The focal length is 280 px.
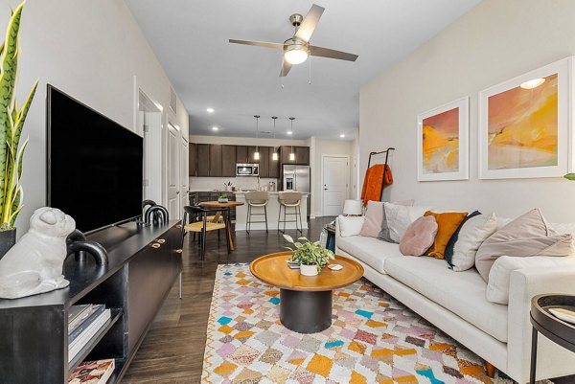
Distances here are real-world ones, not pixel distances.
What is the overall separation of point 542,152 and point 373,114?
2.51 meters

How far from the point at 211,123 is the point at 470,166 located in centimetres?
584

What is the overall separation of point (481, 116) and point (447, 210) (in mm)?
966

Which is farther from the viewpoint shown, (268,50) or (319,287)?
(268,50)

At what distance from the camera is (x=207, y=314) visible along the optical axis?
222 cm

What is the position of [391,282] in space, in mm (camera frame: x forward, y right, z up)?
(2289, 860, -745)

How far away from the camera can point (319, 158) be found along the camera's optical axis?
9.00m

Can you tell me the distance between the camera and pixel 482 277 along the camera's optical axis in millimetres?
1768

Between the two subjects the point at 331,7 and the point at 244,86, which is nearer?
the point at 331,7

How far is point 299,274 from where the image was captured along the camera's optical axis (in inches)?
82.2

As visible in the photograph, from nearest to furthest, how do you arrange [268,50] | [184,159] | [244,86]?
[268,50] < [244,86] < [184,159]

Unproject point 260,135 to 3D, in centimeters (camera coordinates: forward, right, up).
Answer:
(851, -84, 174)

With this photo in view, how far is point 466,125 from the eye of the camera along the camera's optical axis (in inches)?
104

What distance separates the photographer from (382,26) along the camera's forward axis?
9.29 feet

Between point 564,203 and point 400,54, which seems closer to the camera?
point 564,203

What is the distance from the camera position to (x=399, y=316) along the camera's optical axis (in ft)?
7.14

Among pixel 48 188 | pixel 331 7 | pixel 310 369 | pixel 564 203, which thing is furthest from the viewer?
pixel 331 7

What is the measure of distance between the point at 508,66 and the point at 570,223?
52.3 inches

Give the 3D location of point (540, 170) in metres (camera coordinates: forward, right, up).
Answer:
(2.00, 1.83, 0.15)

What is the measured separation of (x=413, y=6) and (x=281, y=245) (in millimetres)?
3665

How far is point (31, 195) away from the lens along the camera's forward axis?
1.37m

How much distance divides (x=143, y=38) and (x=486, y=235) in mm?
3725

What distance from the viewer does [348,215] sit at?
383 centimetres
